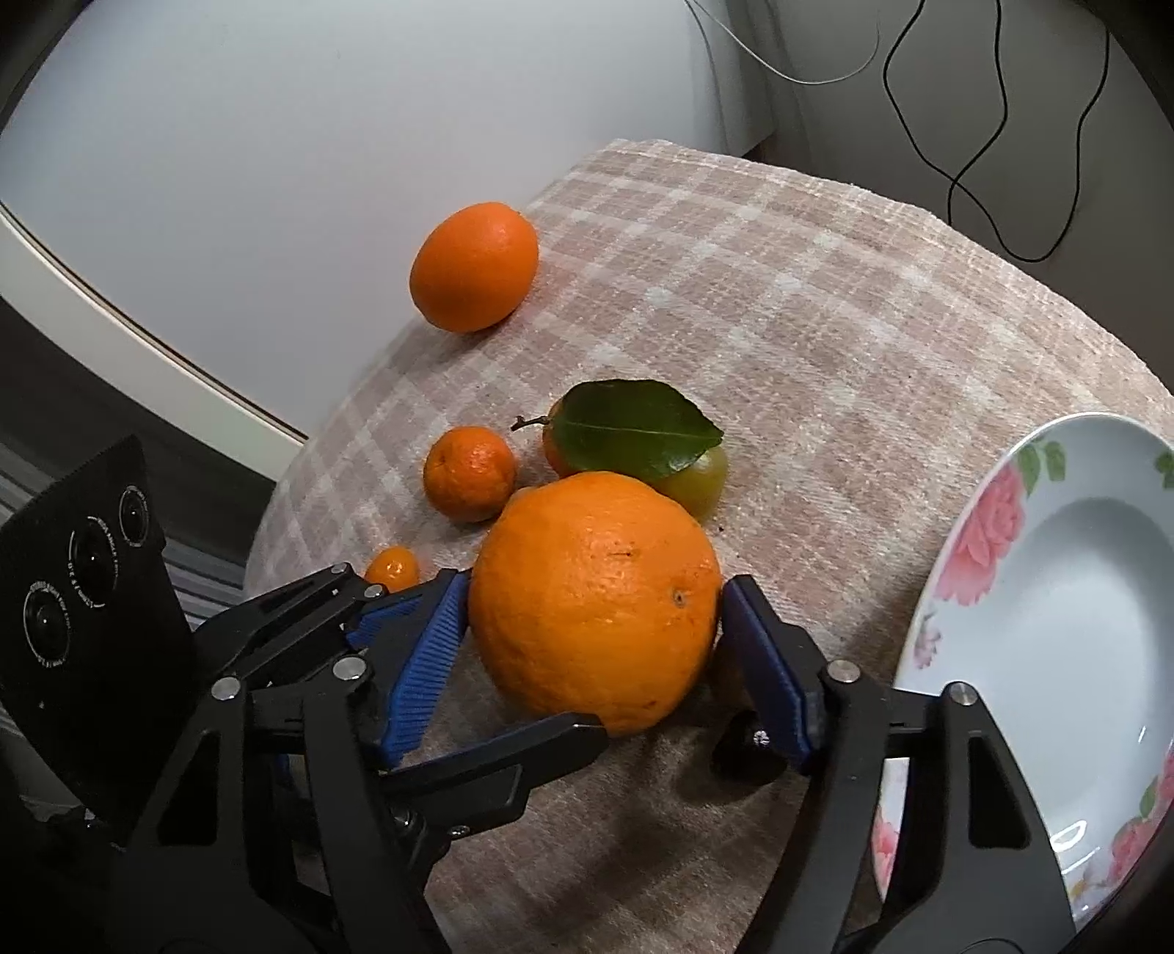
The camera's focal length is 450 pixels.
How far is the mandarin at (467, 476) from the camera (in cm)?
18.2
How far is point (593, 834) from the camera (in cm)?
11.5
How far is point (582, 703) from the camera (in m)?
0.092
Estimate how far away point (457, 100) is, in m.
0.228
